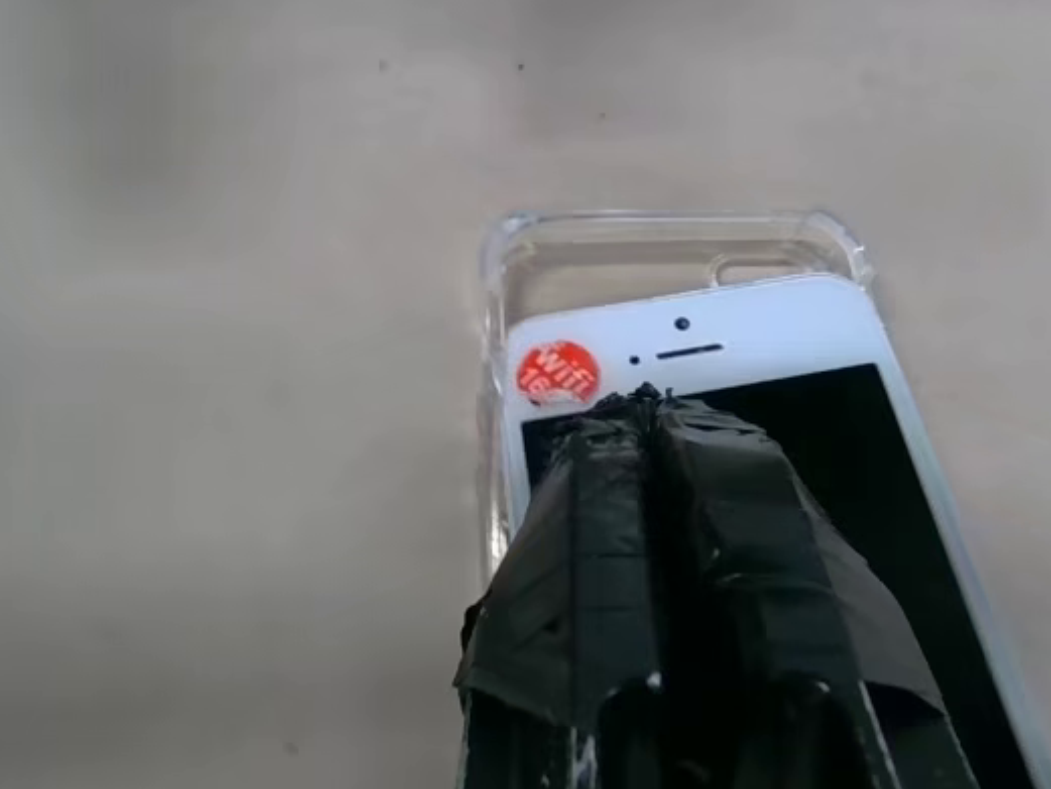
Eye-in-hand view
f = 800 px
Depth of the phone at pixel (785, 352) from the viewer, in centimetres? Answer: 11.7cm
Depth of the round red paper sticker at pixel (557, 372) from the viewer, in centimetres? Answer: 11.4cm
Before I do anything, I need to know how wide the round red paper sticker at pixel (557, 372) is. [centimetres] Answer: 1.1cm
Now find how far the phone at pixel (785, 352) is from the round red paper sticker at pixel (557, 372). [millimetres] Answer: 34mm
